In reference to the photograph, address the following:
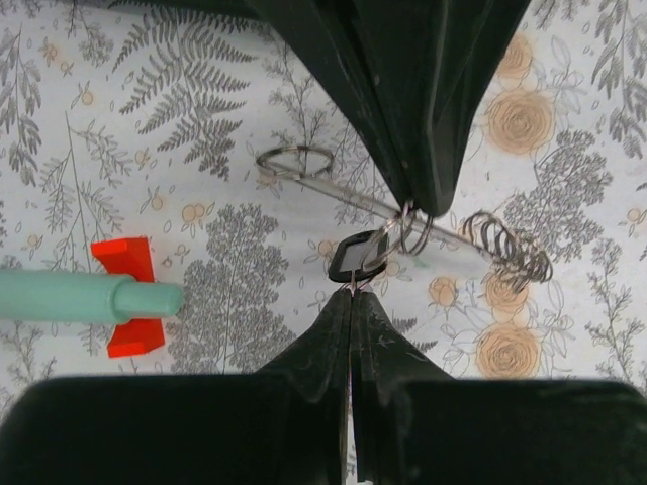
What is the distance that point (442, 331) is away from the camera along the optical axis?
27.3 cm

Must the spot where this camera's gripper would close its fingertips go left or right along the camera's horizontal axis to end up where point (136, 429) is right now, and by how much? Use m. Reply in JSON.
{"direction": "left", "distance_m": 0.025}

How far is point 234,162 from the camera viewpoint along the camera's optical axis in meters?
0.296

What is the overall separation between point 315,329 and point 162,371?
0.242 metres

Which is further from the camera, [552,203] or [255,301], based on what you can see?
[255,301]

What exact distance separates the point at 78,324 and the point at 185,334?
0.080 m

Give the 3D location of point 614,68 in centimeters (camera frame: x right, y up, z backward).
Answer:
(17.8, 10.7, -25.0)

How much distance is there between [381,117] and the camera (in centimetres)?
9.6

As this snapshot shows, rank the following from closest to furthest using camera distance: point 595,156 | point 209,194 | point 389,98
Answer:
point 389,98 → point 595,156 → point 209,194

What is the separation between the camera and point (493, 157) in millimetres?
265

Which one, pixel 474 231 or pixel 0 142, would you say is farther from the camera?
pixel 0 142

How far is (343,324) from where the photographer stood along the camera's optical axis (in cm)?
10.8

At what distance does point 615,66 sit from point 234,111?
9.56 inches

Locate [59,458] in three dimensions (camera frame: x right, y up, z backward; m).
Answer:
(-0.018, -0.015, -0.031)

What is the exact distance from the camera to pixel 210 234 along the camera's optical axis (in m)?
0.301

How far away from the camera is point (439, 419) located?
30 millimetres

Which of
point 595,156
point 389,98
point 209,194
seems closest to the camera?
point 389,98

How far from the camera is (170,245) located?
306 mm

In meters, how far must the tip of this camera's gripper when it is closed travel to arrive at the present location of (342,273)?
0.013

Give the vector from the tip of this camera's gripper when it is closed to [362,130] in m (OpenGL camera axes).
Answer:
(-0.003, 0.047, 0.045)

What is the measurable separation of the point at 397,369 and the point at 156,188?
10.51 inches

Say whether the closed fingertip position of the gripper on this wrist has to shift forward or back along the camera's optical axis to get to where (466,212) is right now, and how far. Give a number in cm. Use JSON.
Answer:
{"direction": "forward", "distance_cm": 12.0}

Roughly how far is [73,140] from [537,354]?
344 millimetres

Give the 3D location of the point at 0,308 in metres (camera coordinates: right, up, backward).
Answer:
(-0.203, -0.042, -0.292)

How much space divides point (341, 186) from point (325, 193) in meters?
0.012

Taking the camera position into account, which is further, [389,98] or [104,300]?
[104,300]

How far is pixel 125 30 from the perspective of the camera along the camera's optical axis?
30.9cm
